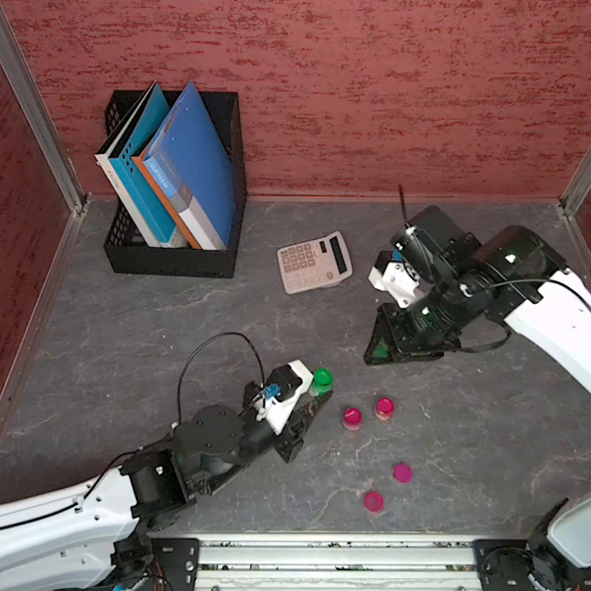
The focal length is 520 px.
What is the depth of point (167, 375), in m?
0.95
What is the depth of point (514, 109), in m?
1.07
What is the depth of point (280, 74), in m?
1.01
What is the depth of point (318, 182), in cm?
123.3
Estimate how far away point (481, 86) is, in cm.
102.7
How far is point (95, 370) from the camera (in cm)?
95.7
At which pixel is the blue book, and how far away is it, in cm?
(192, 163), 106.3 cm
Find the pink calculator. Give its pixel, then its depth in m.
(313, 264), 1.091 m
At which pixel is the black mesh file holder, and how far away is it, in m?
(127, 242), 1.137 m
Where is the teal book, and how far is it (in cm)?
(152, 109), 96.3 cm
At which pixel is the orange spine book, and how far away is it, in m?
(140, 161), 0.879 m
